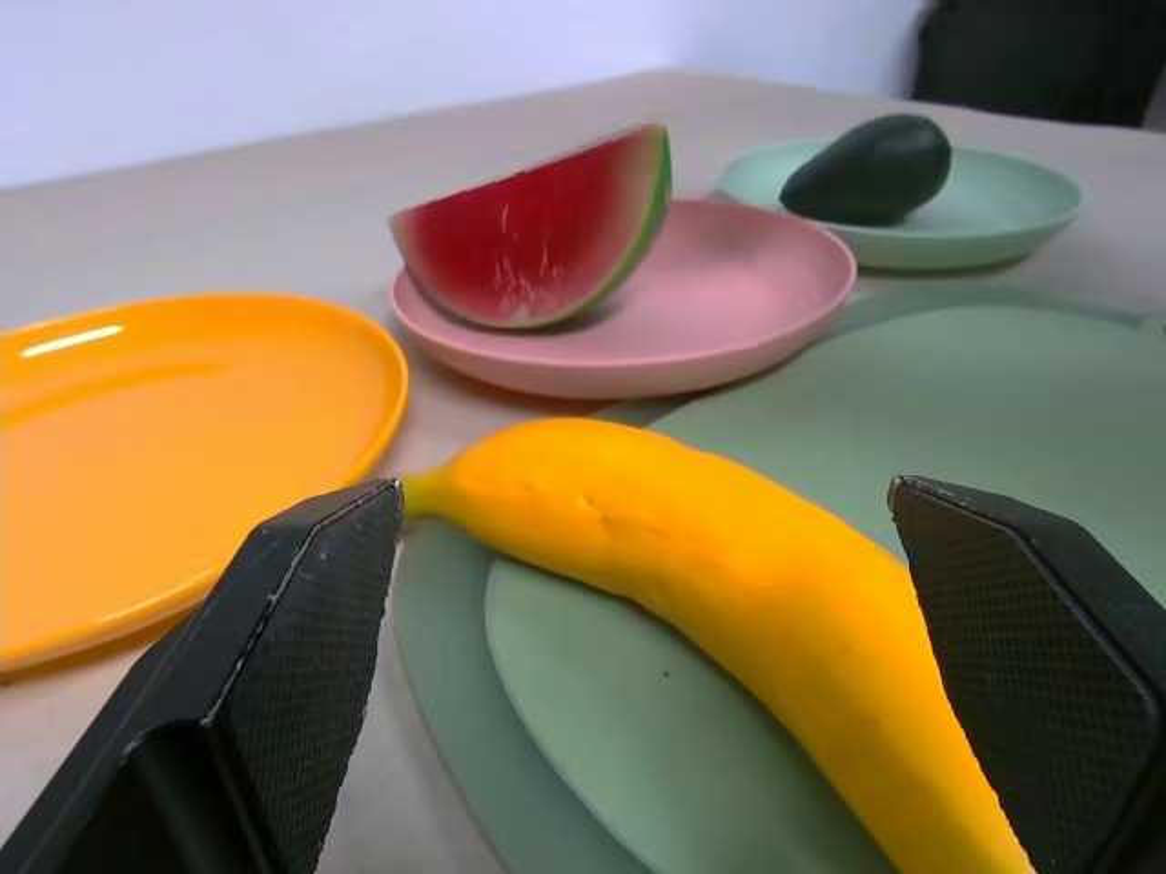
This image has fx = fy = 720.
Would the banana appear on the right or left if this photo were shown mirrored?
left
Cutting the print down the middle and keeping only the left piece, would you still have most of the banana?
no
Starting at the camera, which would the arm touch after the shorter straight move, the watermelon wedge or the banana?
the banana
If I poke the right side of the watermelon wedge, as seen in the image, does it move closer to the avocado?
no
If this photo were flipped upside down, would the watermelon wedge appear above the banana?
no
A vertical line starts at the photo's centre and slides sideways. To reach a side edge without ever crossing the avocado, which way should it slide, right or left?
left
